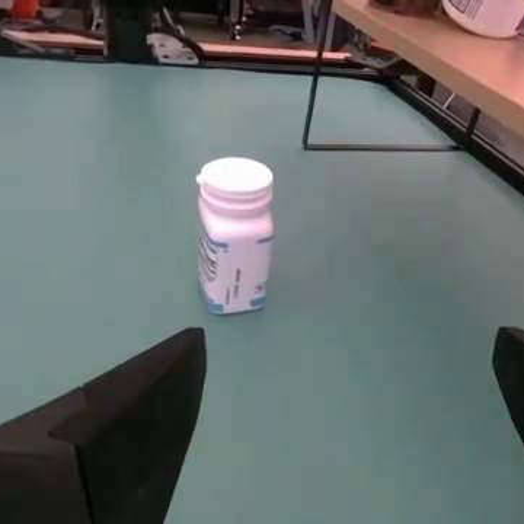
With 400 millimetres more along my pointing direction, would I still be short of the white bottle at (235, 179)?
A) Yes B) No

B

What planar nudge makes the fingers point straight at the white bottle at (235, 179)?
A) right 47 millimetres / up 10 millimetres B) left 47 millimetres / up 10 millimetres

B

